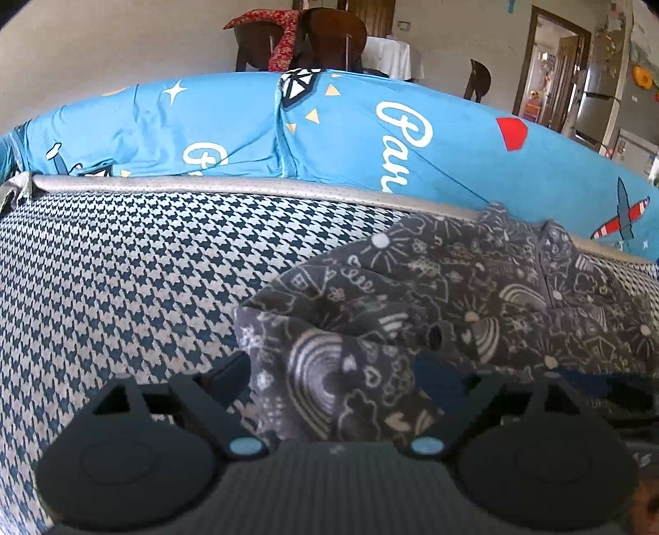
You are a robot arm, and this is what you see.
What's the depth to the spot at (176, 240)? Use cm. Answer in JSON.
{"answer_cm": 31.9}
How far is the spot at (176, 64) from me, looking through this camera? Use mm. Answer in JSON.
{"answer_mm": 1067}
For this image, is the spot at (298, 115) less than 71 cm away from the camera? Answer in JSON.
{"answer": true}
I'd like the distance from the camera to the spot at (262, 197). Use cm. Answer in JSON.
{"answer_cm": 39.6}
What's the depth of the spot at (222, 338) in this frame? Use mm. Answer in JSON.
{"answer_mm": 237}
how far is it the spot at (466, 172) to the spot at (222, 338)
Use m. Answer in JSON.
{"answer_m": 0.386}
